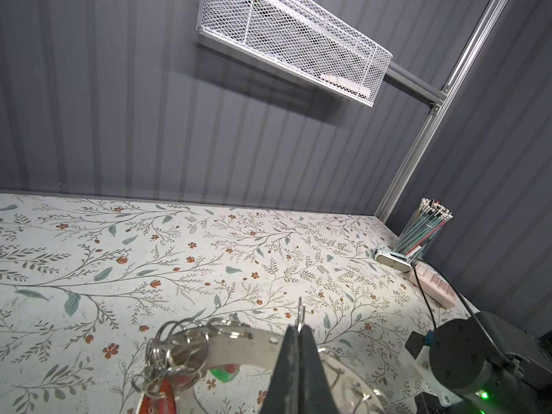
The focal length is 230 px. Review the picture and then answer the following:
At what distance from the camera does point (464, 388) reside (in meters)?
0.17

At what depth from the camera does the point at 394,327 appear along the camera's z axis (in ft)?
1.52

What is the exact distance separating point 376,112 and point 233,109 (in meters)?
0.44

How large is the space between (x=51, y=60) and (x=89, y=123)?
10.2 cm

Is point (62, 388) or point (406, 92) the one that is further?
point (406, 92)

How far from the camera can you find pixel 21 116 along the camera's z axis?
1.527ft

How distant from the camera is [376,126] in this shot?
2.404ft

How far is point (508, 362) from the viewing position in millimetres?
158

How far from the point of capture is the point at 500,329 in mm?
172

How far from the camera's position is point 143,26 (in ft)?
1.48

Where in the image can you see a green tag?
(221, 375)

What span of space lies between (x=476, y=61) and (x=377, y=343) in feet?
2.75

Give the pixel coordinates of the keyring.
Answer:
[176,352]

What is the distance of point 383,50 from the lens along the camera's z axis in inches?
19.31

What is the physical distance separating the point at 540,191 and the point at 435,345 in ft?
2.07

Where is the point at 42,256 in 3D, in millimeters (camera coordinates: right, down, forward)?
(-354, 71, 390)

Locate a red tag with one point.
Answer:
[159,397]

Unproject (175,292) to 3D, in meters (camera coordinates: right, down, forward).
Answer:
(-0.163, 0.131, 0.398)

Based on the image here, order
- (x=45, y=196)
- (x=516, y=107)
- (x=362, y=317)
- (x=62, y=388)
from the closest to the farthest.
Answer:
(x=62, y=388), (x=362, y=317), (x=45, y=196), (x=516, y=107)
